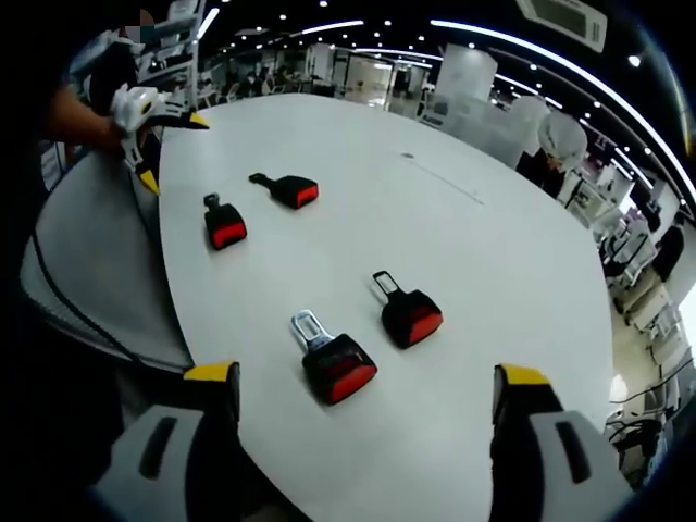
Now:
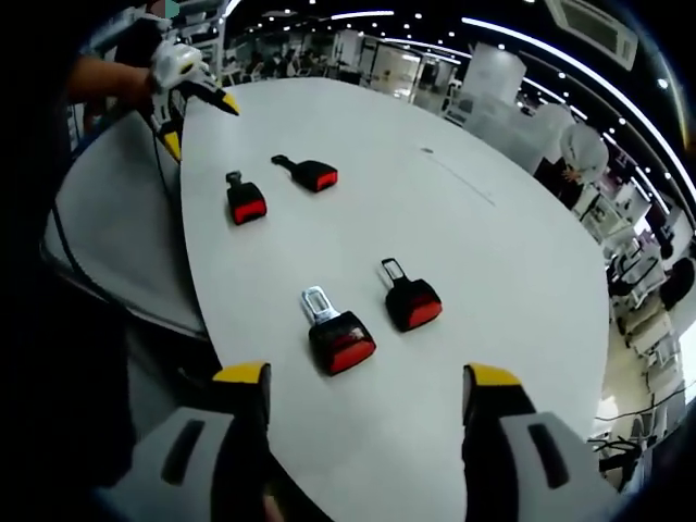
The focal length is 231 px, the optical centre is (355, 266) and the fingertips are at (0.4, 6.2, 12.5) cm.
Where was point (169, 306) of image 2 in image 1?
[155, 344]
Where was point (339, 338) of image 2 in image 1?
[336, 365]
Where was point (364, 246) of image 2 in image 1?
[353, 261]
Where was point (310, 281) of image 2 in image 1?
[299, 303]
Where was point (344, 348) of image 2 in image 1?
[342, 375]
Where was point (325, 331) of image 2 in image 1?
[320, 358]
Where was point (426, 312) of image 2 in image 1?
[426, 325]
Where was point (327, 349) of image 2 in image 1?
[324, 377]
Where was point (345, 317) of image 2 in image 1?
[340, 340]
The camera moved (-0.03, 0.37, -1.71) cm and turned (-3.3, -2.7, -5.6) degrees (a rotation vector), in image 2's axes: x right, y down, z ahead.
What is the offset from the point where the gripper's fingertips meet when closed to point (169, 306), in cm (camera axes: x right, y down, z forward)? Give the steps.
In image 1: (155, 344)
Lens distortion: too large to triangulate
Depth ≈ 16.7 cm
Right of the camera ≈ -18.1 cm
Down from the camera ≈ 3.9 cm
Offset = (right, down, depth) - fingertips = (-18.1, 3.9, 16.7) - (0.4, 6.2, 12.5) = (-18.5, -2.3, 4.2) cm
Would closing now pinch that exact spot? no
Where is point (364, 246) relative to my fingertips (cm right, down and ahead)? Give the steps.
In image 1: (353, 261)
Lens distortion: small
Without the rotation = (353, 261) rotated by (3.3, 2.7, 5.6) degrees = (365, 248)
Shift in y = 248 - 246 = 2 px, too small to triangulate
Depth ≈ 29.6 cm
Right of the camera = (x - centre x) · depth / focal length = (364 - 355) · 29.6 / 231 = 1.2 cm
Down from the camera = (y - centre y) · depth / focal length = (246 - 266) · 29.6 / 231 = -2.6 cm
Offset = (right, down, depth) - fingertips = (1.2, -2.6, 29.6) - (0.4, 6.2, 12.5) = (0.8, -8.8, 17.1) cm
Would closing now pinch that exact spot? no
